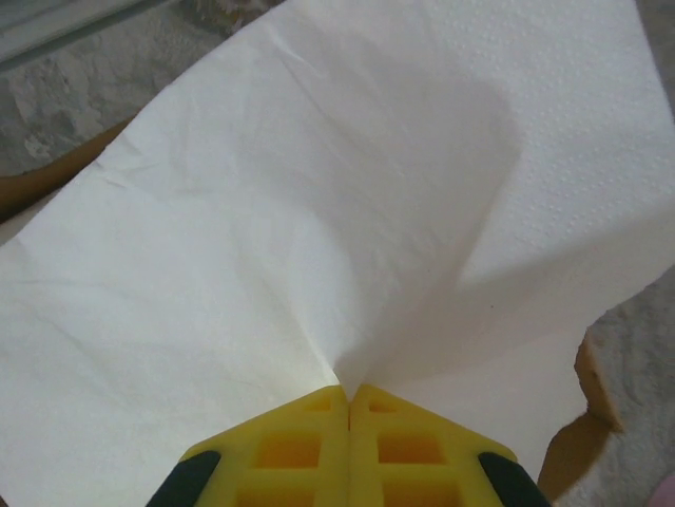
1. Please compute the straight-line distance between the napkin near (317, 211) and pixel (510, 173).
4.5cm
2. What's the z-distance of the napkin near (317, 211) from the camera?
8.4cm
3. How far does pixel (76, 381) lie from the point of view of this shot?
10.6cm
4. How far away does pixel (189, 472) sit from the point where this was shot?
5.7cm
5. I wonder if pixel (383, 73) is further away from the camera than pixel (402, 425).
Yes
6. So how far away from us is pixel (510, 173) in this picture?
9.3cm
